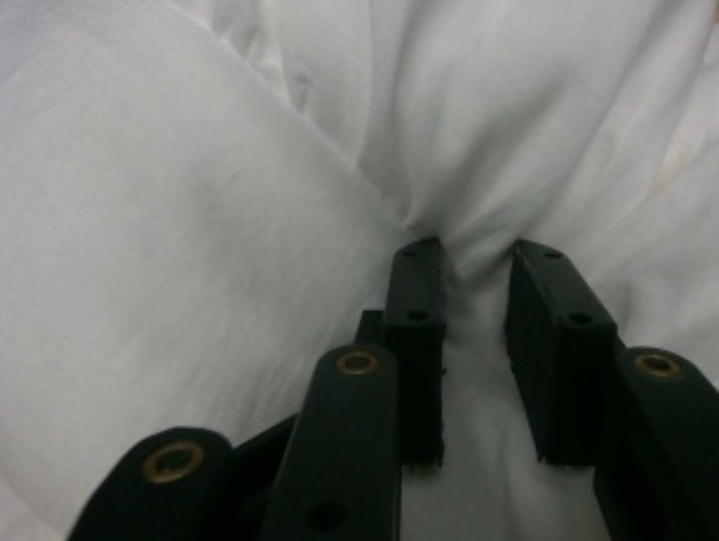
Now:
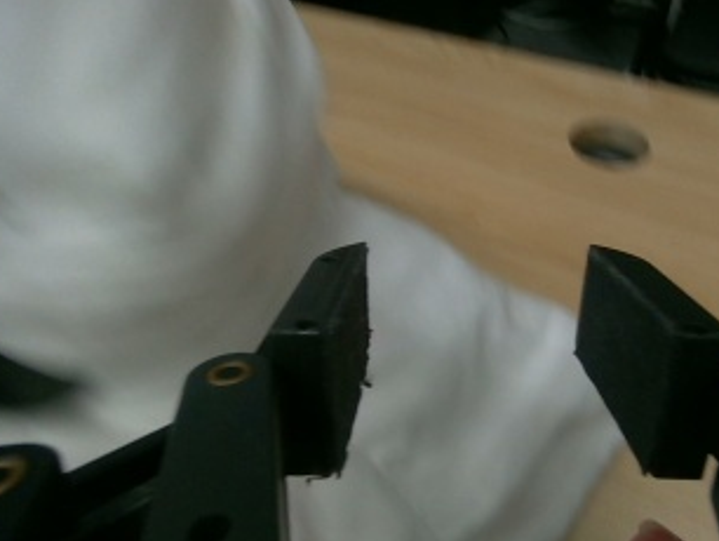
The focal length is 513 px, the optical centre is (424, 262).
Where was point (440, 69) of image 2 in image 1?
out of view
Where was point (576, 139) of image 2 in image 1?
out of view
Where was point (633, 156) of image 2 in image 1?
out of view
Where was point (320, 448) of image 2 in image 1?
on the gripper
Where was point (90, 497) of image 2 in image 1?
on the gripper
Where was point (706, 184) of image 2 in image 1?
out of view
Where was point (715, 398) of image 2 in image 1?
on the gripper
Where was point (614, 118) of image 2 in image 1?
out of view
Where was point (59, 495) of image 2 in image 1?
on the gripper
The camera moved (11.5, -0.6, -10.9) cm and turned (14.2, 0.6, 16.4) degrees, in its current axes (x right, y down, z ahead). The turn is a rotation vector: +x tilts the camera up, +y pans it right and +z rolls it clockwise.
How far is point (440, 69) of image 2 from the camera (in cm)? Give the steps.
In image 1: out of view, so can't triangulate
Depth by eye ≈ 43.3 cm
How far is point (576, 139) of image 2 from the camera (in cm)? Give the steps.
In image 1: out of view, so can't triangulate
Depth by eye ≈ 35.0 cm
